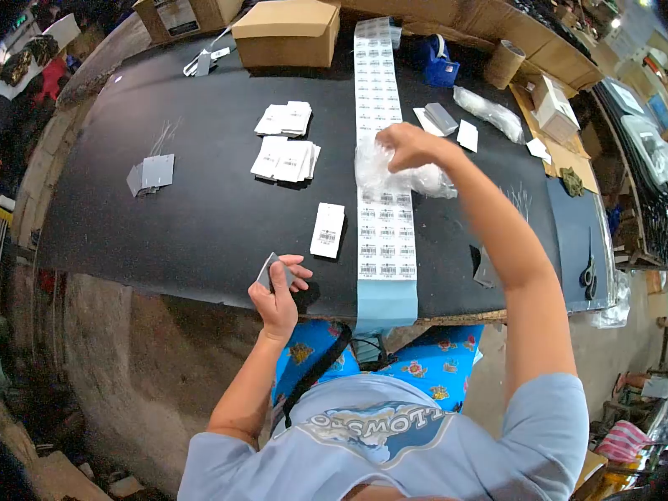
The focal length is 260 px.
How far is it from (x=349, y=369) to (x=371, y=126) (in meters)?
0.473

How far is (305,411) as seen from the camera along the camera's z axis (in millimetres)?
344

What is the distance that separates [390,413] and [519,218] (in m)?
0.292

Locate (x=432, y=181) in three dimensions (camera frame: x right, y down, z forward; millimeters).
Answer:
(170, -119, 407)

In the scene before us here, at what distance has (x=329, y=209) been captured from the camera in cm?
40.3

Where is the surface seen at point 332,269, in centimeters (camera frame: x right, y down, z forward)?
(-0.2, 3.0, 39.9)

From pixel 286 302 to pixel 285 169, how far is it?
0.748 ft

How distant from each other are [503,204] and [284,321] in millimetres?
311

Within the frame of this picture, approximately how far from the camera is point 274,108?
17.61 inches

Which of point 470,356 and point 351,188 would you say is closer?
point 351,188

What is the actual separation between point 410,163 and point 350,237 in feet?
0.501

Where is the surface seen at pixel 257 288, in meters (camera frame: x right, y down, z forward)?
(-0.097, 0.048, 0.314)

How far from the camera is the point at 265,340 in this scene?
1.136 ft

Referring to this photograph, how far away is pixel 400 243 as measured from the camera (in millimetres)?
411

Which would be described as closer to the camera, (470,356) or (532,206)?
(532,206)

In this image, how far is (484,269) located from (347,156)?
0.322 m

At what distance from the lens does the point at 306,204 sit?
425mm

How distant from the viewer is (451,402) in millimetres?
405

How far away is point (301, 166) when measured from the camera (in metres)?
0.421

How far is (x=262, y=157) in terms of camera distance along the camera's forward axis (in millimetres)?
424
